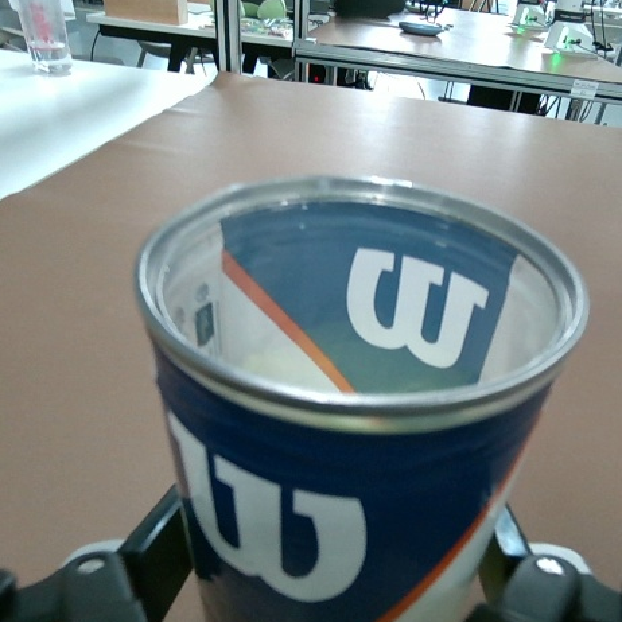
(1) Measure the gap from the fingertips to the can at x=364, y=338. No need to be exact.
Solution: approx. 2 inches
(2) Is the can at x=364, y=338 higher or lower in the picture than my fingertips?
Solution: higher
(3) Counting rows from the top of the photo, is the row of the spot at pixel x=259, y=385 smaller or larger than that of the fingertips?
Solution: smaller
